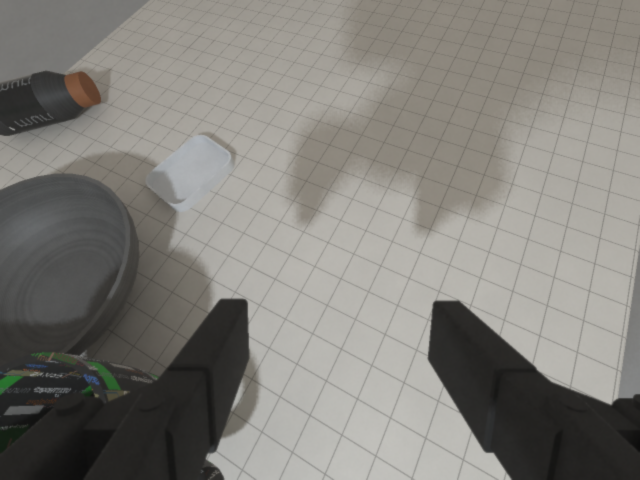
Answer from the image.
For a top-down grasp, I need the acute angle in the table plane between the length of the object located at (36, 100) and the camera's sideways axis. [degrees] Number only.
15
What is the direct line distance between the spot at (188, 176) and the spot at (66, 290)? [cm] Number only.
12.7
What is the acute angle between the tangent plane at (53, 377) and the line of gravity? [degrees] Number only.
3
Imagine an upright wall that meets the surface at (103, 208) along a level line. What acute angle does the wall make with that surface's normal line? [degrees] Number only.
55
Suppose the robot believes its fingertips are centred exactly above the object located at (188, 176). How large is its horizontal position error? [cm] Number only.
19.9
